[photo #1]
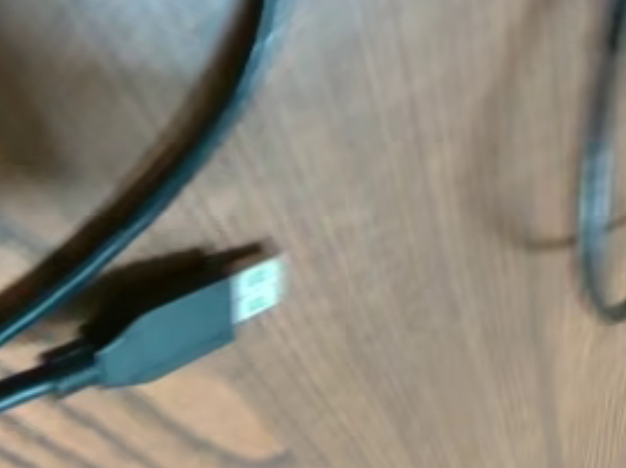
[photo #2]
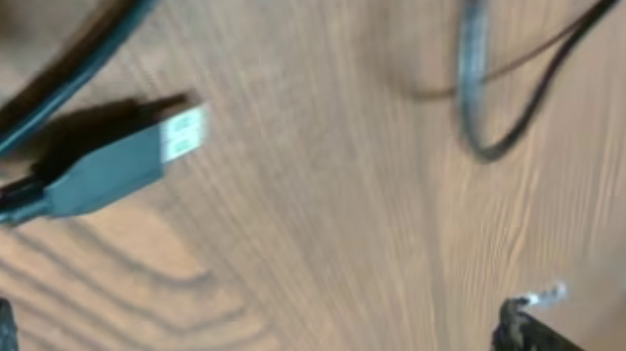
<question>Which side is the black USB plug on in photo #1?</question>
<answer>left</answer>
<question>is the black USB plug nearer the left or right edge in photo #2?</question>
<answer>left</answer>
